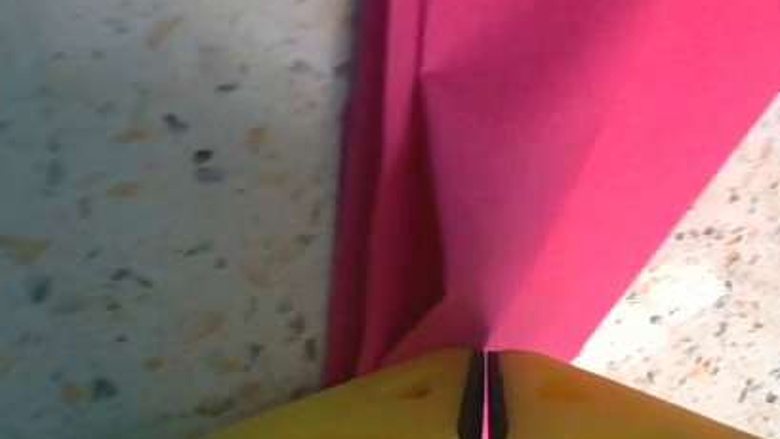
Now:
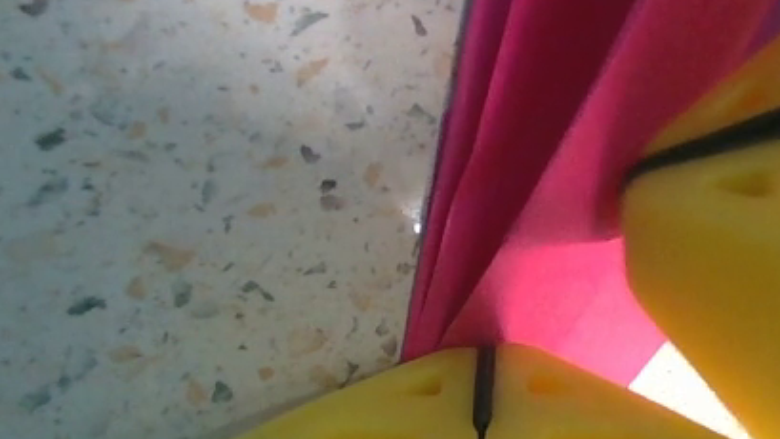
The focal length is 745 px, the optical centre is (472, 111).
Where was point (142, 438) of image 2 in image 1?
out of view
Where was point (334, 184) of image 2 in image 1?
[210, 154]
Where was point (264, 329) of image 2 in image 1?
[145, 317]
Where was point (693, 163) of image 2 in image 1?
moved
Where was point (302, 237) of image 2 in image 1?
[178, 215]
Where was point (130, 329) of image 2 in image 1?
out of view
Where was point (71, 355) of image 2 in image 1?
out of view
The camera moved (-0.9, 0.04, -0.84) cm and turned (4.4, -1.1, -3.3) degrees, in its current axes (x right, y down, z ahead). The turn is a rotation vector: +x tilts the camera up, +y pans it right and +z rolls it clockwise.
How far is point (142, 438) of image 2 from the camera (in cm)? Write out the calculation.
Match in image 1: out of view, so can't triangulate
Estimated depth: about 7.2 cm
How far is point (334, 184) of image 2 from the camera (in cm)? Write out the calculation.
Match in image 1: (210, 154)
Lens distortion: small
Corrected for the turn = (210, 154) rotated by (-4.4, 1.1, 3.3) degrees = (221, 196)
Shift in x = 221 - 334 = -113 px
Pixels from centre = 221 - 472 = -251 px
Depth = (focal length * move right - pixels from centre * move ahead) / shift = (745 * (-0.9) - (-251) * (-0.84)) / (-113) = (-670.5 - 210.84) / (-113) = -881.34 / (-113) = 7.8 cm
